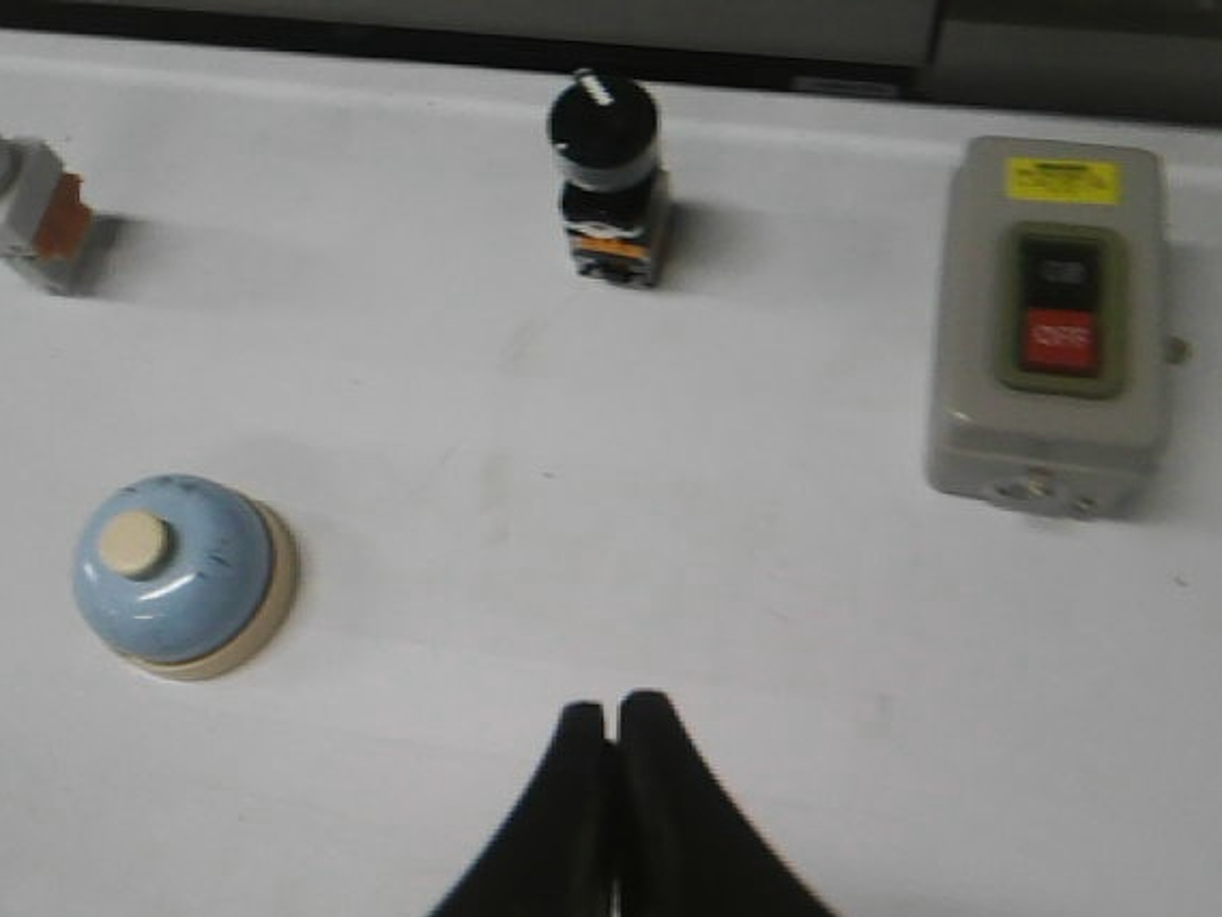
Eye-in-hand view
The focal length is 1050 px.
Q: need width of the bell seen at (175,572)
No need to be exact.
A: 6 centimetres
